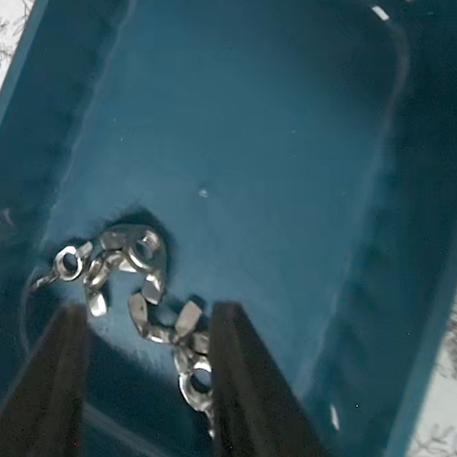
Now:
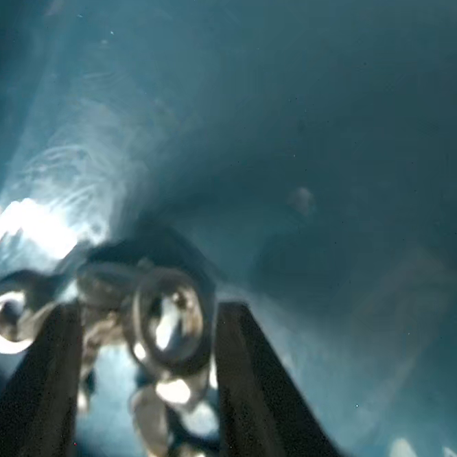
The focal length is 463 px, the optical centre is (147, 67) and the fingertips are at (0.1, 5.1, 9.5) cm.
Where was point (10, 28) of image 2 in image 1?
[72, 115]
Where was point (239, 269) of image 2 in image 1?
[177, 227]
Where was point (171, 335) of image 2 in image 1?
[150, 251]
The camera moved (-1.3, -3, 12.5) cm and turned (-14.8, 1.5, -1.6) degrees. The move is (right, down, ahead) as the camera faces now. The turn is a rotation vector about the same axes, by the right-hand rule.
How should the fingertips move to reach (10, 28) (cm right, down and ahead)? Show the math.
Same point in image 1: (72, 115)
Lens distortion: small
Corrected for the turn = (72, 115) rotated by (14.8, -1.5, 1.6) degrees = (59, -8)
Parallax in x = 59 - 10 = 49 px
Pixels from centre = 59 - 147 = -88 px
Depth = (focal length * move right - pixels from centre * move ahead) / parallax = (463 * (-1.3) - (-88) * 12.5) / 49 = (-601.9 - (-1100)) / 49 = 498.1 / 49 = 10.2 cm
Right of the camera = (x - centre x) * depth / focal length = (10 - 147) * 10.2 / 463 = -3.0 cm
Down from the camera = (y - centre y) * depth / focal length = (28 - 67) * 10.2 / 463 = -0.9 cm
From the fingertips = (right, down, depth) - fingertips = (-3.0, -0.9, 10.2) - (0.1, 5.1, 9.5) = (-3.1, -6.0, 0.7) cm
Between the fingers? no
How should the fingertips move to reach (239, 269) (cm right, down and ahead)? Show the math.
Same point in image 1: (177, 227)
Lens distortion: small
Corrected for the turn = (177, 227) rotated by (14.8, -1.5, 1.6) degrees = (161, 102)
Parallax in y = 102 - 269 = -167 px
Pixels from centre = 102 - 67 = 35 px
Depth = (focal length * move down - pixels from centre * move ahead) / parallax = (463 * (-3) - 35 * 12.5) / (-167) = (-1389 - 437.5) / (-167) = -1826.5 / (-167) = 10.9 cm
Right of the camera: about 2.2 cm
Down from the camera: about 4.5 cm
From the fingertips = (right, down, depth) - fingertips = (2.2, 4.5, 10.9) - (0.1, 5.1, 9.5) = (2.1, -0.6, 1.4) cm
Between the fingers? no
